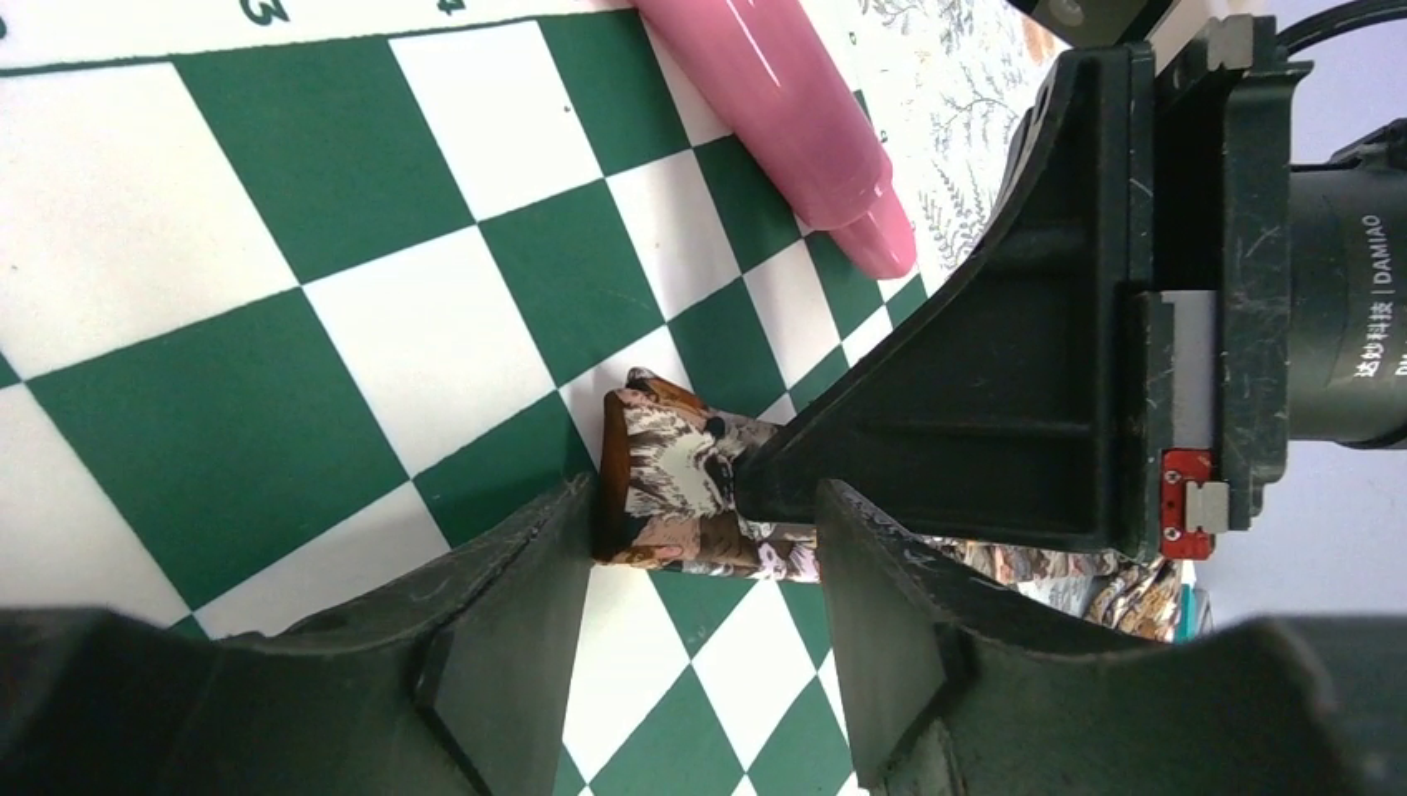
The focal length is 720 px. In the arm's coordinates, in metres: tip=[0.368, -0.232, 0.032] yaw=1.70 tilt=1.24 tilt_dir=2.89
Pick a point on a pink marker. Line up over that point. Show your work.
Pink marker: at (745, 42)
Spot straight below the gripper: (680, 496)
Gap right in the image ≈ 0.011 m
Gap up in the image ≈ 0.111 m
Image right, in the arm's axes = (cos(yaw), sin(yaw)) = (cos(1.70), sin(1.70)) = (-0.129, 0.992)
Image up, in the arm's axes = (-sin(yaw), cos(yaw)) = (-0.992, -0.129)
Move = gap right × image right + gap up × image up = 0.011 × (-0.129, 0.992) + 0.111 × (-0.992, -0.129) = (-0.112, -0.003) m
New position = tip + move = (0.368, -0.232) + (-0.112, -0.003) = (0.256, -0.235) m
Distance to move = √((-0.112)² + (-0.003)²) = 0.112 m
Lined up to begin with (within 0.02 m)? 0.112 ≥ 0.02, so no
